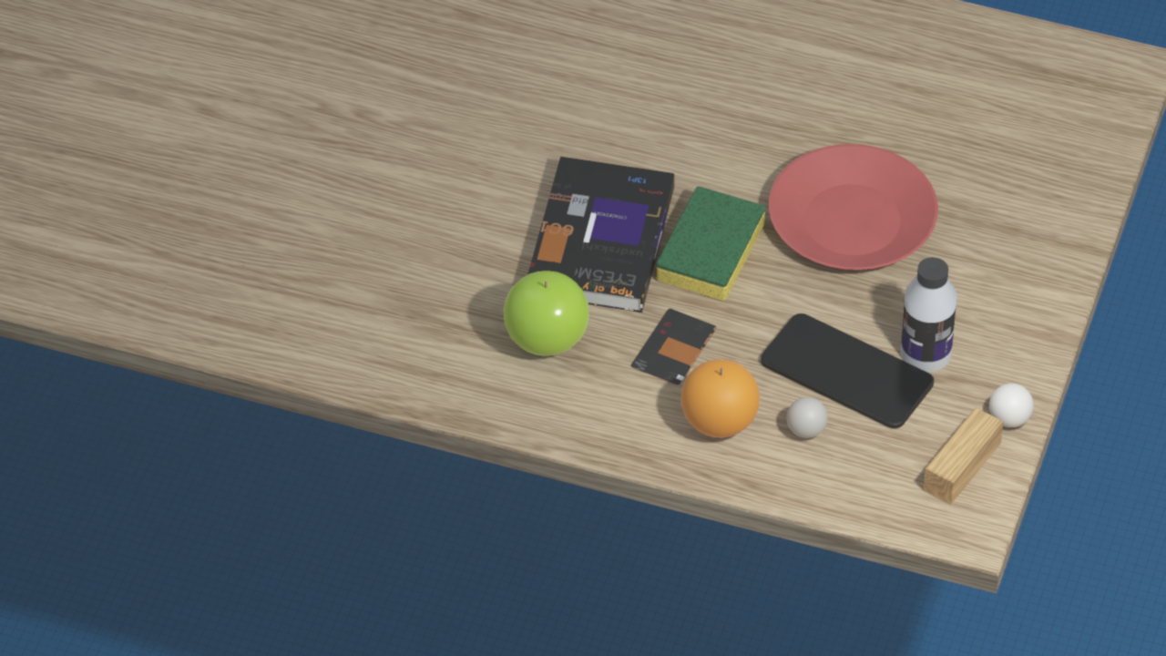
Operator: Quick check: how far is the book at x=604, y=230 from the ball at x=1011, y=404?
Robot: 0.46 m
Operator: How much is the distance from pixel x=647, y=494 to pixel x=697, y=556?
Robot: Straight line: 0.75 m.
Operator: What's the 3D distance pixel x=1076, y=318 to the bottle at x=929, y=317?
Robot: Somewhere around 0.19 m.
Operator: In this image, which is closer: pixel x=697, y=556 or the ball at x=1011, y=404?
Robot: The ball at x=1011, y=404.
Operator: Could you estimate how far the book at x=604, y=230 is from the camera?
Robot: 4.91 m.
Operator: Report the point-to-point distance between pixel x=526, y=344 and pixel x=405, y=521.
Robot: Straight line: 0.75 m.
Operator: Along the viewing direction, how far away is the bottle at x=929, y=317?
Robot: Maybe 4.76 m.
